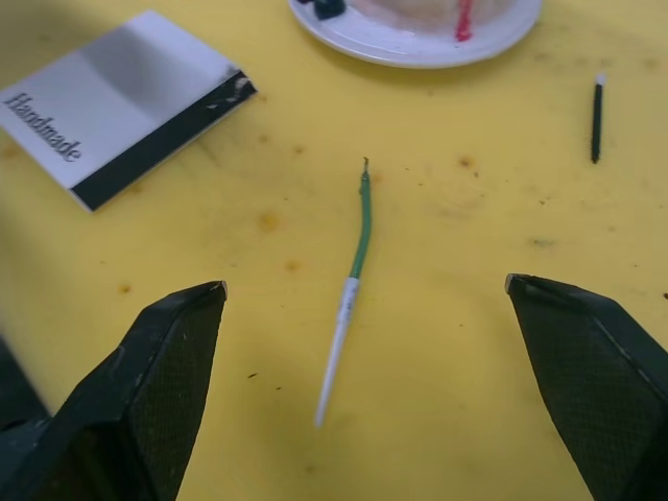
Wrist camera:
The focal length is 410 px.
- point x=594, y=244 depth (from camera): 0.141 m
- point x=503, y=74 z-depth: 0.183 m
- point x=204, y=219 observed depth: 0.150 m
- deeper object, point x=185, y=28 vs point x=288, y=269: point x=185, y=28
- depth reading for point x=567, y=203: 0.150 m
- point x=614, y=174 observed depth: 0.156 m
- direct distance point x=185, y=28–point x=503, y=74: 0.155 m
